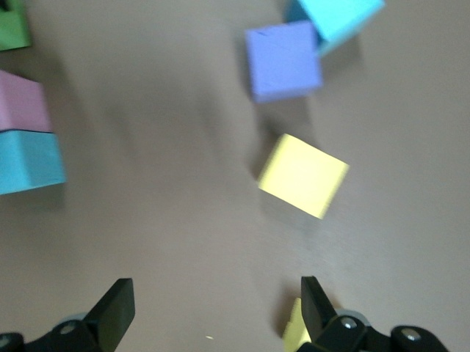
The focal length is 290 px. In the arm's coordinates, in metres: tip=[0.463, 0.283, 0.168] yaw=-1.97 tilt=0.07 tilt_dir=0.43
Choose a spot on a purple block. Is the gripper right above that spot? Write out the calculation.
Purple block: at (283, 60)
Spot straight below the gripper: (233, 217)
Error right in the picture ≈ 0.052 m
Error up in the picture ≈ 0.160 m
Picture right, in the arm's axes = (cos(yaw), sin(yaw)) = (cos(-1.97), sin(-1.97)) = (-0.389, -0.921)
Picture up, in the arm's axes = (-sin(yaw), cos(yaw)) = (0.921, -0.389)
Move = error right · picture right + error up · picture up = 0.052 · (-0.389, -0.921) + 0.160 · (0.921, -0.389) = (0.127, -0.110) m
Target = tip + move = (0.463, 0.283) + (0.127, -0.110) = (0.590, 0.173) m
Length of the move = √(0.127² + (-0.110)²) = 0.168 m
Lined up (within 0.02 m)? 0.168 ≥ 0.02, so no
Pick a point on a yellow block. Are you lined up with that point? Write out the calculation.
Yellow block: at (296, 330)
Spot straight below the gripper: (233, 217)
Error right in the picture ≈ 0.070 m
Error up in the picture ≈ -0.123 m
Picture right, in the arm's axes = (cos(yaw), sin(yaw)) = (cos(-1.97), sin(-1.97)) = (-0.389, -0.921)
Picture up, in the arm's axes = (-sin(yaw), cos(yaw)) = (0.921, -0.389)
Move = error right · picture right + error up · picture up = 0.070 · (-0.389, -0.921) + (-0.123) · (0.921, -0.389) = (-0.141, -0.017) m
Target = tip + move = (0.463, 0.283) + (-0.141, -0.017) = (0.322, 0.266) m
Length of the move = √((-0.141)² + (-0.017)²) = 0.142 m
Lined up (within 0.02 m)? 0.142 ≥ 0.02, so no
